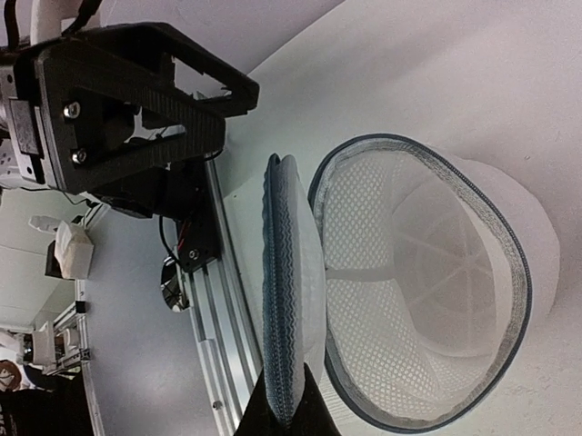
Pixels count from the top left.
What's the z-distance of the lid seen at x=292, y=300 from the camera (millimeters)? 74 millimeters
Depth to point x=166, y=182, please. Measure in millimeters. 376 millimeters
Where along the depth axis is point x=452, y=57, counting from the camera (millimeters)? 270 millimeters
